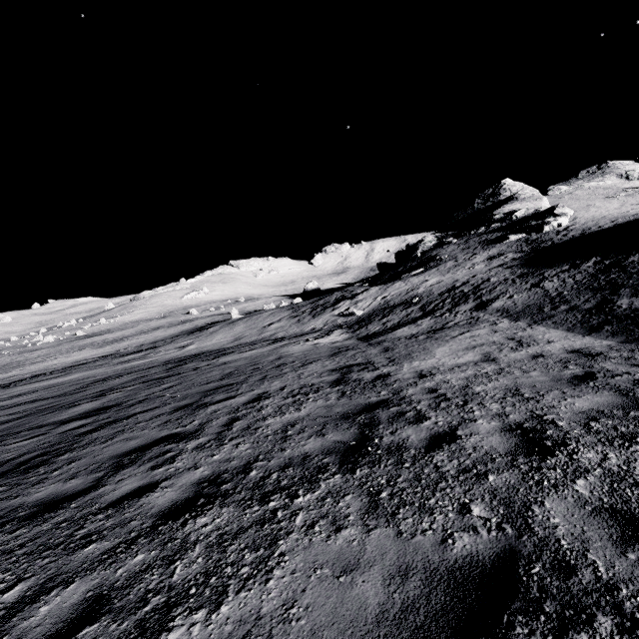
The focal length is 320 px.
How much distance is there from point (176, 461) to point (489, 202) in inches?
2912

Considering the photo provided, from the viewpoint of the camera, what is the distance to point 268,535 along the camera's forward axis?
295 cm

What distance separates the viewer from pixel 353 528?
9.32ft

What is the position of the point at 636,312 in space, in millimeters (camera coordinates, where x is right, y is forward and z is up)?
(10286, 10367, 243)

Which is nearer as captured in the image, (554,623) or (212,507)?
(554,623)

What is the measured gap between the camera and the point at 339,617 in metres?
2.04

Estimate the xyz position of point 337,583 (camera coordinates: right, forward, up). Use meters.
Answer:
(0.13, 2.30, -1.90)

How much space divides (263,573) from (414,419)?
3281mm

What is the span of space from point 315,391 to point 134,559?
17.0ft

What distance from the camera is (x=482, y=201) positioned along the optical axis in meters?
65.8

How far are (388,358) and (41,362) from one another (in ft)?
148

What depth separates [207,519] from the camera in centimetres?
336

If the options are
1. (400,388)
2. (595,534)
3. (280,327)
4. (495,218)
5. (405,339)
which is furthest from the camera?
(495,218)

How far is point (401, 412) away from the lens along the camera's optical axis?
217 inches

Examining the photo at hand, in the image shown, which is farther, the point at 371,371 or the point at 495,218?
the point at 495,218

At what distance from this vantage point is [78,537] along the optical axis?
11.3ft

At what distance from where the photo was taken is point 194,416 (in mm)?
7355

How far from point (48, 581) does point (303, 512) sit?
7.60 feet

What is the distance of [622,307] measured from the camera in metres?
11.1

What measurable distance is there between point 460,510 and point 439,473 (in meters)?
0.64

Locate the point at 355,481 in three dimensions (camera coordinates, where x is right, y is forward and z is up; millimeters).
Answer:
(410, 3598, -1827)

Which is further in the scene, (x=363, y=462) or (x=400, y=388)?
(x=400, y=388)

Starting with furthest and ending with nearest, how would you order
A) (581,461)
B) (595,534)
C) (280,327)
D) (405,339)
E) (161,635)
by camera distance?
(280,327) → (405,339) → (581,461) → (595,534) → (161,635)
